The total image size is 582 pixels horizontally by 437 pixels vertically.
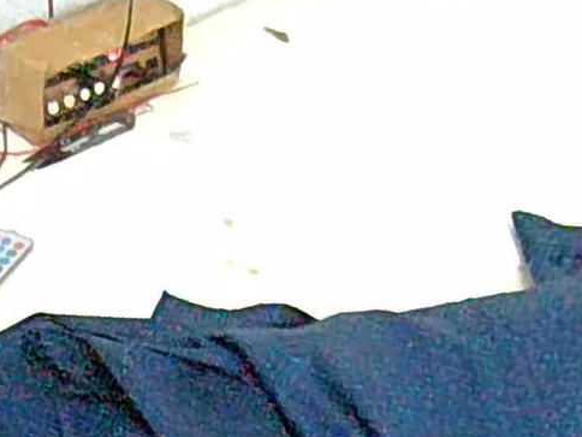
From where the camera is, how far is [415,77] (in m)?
0.895

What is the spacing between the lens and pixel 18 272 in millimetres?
584

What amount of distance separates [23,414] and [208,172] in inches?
12.67

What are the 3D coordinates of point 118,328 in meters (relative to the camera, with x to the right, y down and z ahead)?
(-0.110, 0.070, 0.524)

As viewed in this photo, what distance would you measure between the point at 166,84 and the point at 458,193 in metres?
0.283

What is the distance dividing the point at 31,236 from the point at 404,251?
0.286m

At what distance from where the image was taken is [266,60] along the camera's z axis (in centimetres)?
87.7

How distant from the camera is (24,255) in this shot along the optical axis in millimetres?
597

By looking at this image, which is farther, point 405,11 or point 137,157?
point 405,11

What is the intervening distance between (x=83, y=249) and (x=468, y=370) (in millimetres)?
288

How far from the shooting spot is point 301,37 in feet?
3.067

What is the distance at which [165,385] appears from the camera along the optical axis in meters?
0.456

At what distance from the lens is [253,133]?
30.65 inches

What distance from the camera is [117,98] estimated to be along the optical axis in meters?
0.763

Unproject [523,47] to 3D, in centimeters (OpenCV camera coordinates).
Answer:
(24.5, -18.5, 99.8)

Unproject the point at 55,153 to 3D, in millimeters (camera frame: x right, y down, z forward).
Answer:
(-204, -57, 708)

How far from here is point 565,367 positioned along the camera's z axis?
0.484 metres

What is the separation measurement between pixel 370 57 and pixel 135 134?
294 mm

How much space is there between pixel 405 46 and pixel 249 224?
1.202ft
